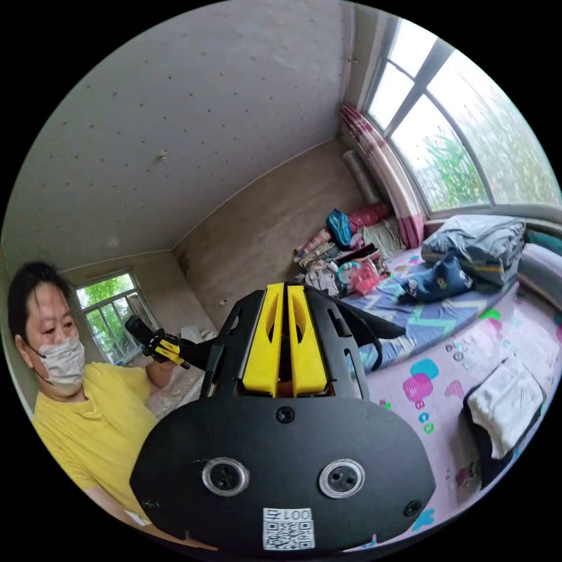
Range to the point at (267, 152) in meters? Answer: 2.24
Which is further into the scene, the point at (241, 243) or the point at (322, 241)? Answer: point at (241, 243)
The point at (375, 235) closer than the point at (296, 239)? Answer: Yes
Estimate how far from the lens the point at (172, 157) is. (Unit: meters) Answer: 1.38
Can you measure the point at (241, 243) to the point at (267, 152) in meters? Answer: 1.89
Give the depth of the point at (348, 210) relative to the camera. (Unit: meters) Answer: 2.77
